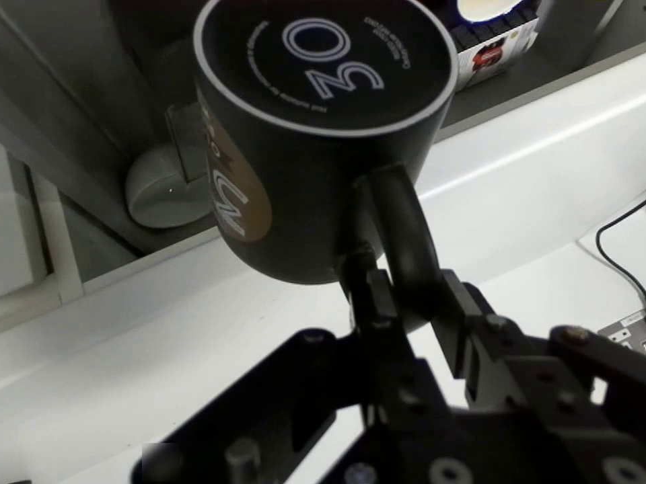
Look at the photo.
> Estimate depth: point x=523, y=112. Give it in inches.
Approx. 13.6 inches.
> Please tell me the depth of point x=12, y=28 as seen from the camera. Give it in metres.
Approx. 0.302 metres.
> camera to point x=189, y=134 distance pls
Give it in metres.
Approx. 0.343 metres.
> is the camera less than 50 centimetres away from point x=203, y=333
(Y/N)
Y.
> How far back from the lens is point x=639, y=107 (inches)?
Approx. 13.8 inches.
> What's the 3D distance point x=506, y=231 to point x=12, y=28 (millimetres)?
Approx. 498 millimetres.
